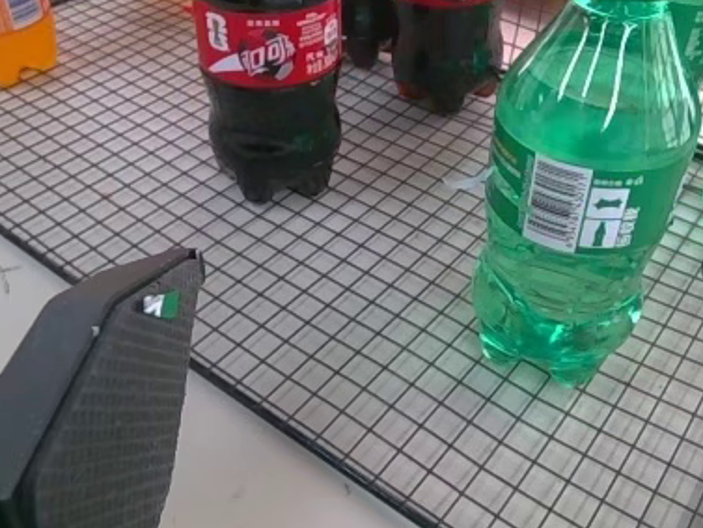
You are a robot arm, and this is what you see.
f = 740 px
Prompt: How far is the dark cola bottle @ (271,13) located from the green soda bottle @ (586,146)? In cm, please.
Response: 14.2

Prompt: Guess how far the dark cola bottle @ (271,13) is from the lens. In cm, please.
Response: 28.5

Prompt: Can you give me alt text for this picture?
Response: Plastic soft drink bottles stand on a black wire grid, with a dark gripper finger at the lower left.

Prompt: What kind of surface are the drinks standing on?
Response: A black wire grid over a pale surface

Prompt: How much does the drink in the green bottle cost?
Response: Can't tell; no price is visible.

